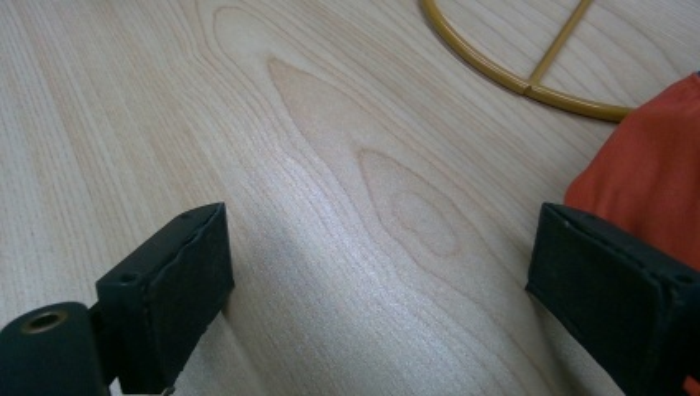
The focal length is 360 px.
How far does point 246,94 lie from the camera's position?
0.133 metres

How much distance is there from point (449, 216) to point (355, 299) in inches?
1.48

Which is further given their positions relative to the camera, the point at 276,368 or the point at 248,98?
the point at 248,98

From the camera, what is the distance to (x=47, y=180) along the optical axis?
0.380ft

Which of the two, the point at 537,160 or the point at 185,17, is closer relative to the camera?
the point at 537,160

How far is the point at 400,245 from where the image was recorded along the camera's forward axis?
0.341ft

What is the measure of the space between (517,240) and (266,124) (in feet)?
0.294

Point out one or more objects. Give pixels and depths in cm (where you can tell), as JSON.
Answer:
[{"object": "cap", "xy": [652, 180], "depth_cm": 8.3}, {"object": "ring", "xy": [496, 75]}]

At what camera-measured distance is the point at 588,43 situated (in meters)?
0.145

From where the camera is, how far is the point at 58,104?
0.132m

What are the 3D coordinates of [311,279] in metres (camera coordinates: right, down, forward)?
(-0.011, 0.023, 0.099)

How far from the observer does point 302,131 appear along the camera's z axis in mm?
124

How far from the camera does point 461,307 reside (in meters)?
0.095

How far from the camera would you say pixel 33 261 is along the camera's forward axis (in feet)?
0.336

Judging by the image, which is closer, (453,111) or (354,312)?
(354,312)

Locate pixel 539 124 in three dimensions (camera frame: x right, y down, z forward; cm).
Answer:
(6.6, -2.6, 12.5)

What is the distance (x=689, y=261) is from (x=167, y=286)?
0.309ft

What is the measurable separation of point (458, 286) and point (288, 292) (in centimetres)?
4.6
